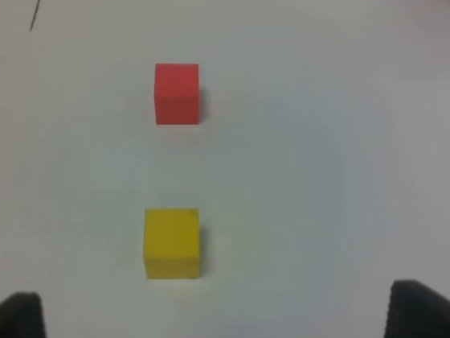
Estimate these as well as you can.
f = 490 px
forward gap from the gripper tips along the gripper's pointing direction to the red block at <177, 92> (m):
0.331
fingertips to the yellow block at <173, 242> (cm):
23.1
